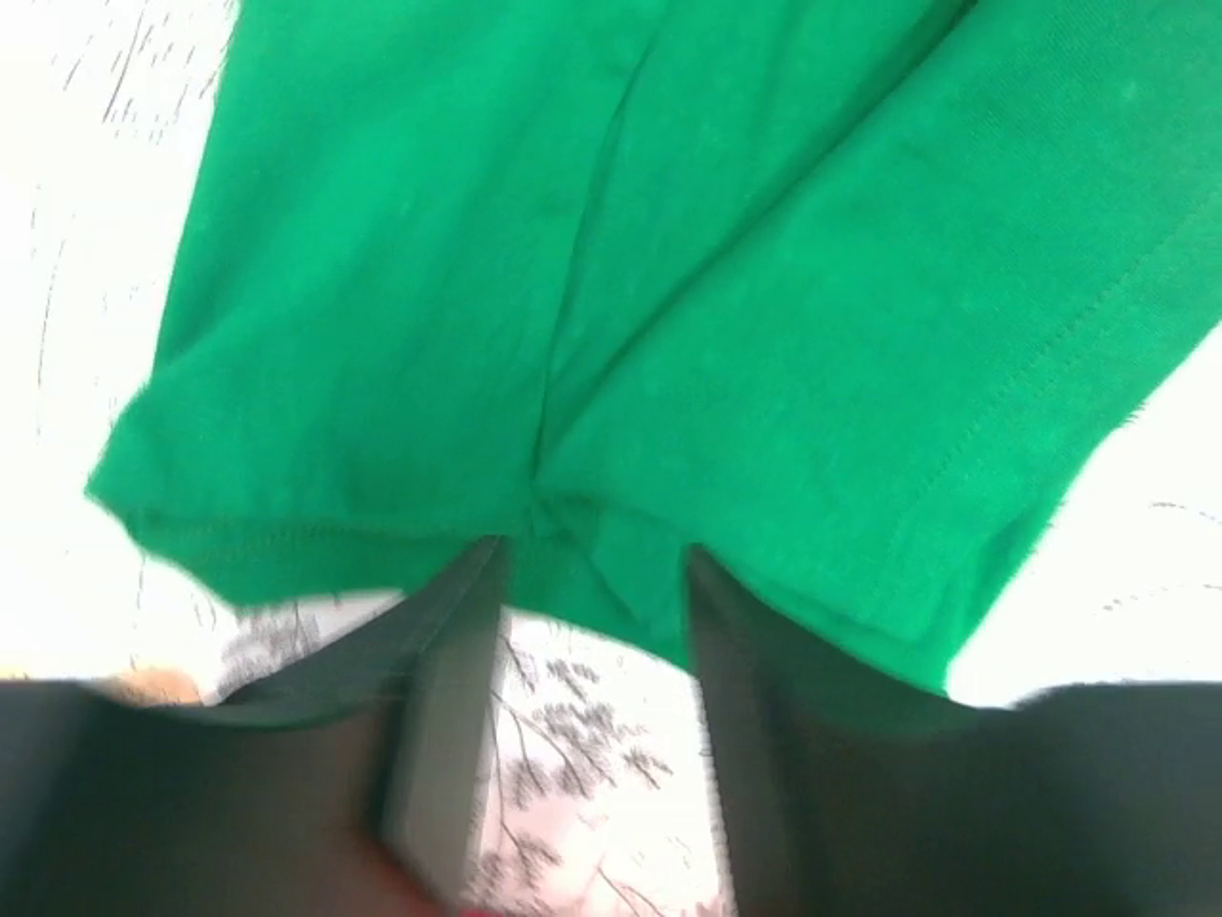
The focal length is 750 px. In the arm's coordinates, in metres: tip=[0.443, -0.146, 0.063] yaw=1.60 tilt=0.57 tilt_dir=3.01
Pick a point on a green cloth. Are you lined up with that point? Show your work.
Green cloth: pixel (795, 287)
Going straight down, the gripper lands at: (575, 489)
Offset right in the image ≈ 0.052 m
Offset up in the image ≈ 0.048 m
Image right, in the arm's axes = (cos(yaw), sin(yaw)) = (cos(1.60), sin(1.60)) = (-0.029, 1.000)
Image up, in the arm's axes = (-sin(yaw), cos(yaw)) = (-1.000, -0.029)
Move = offset right · image right + offset up · image up = 0.052 · (-0.029, 1.000) + 0.048 · (-1.000, -0.029) = (-0.050, 0.051) m
Target = tip + move = (0.443, -0.146) + (-0.050, 0.051) = (0.393, -0.095) m
Distance to move = √((-0.050)² + 0.051²) = 0.071 m
Lined up (within 0.02 m)? 0.071 ≥ 0.02, so no
